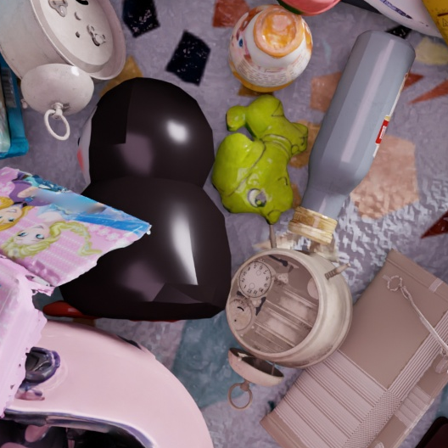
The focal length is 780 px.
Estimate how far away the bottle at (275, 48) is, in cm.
58.7
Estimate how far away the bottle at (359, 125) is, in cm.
60.2
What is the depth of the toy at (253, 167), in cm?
62.6
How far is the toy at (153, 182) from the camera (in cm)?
58.1
